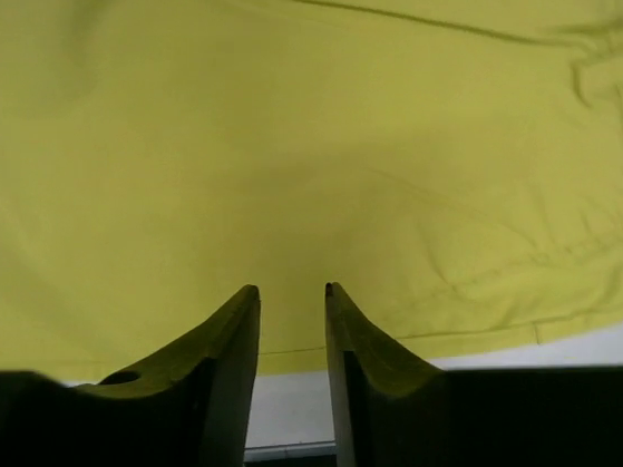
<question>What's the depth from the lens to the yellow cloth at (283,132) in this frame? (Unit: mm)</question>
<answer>Roughly 213 mm.</answer>
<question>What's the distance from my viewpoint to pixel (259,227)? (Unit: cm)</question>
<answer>It's 23.5 cm away.</answer>
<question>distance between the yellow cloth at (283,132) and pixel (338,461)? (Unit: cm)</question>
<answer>Roughly 15.8 cm in a straight line.</answer>
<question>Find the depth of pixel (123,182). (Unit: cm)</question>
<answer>The depth is 23.1 cm.</answer>
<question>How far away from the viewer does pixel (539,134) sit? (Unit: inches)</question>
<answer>That's 8.0 in.</answer>
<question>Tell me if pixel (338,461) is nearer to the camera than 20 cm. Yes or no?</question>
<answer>Yes</answer>
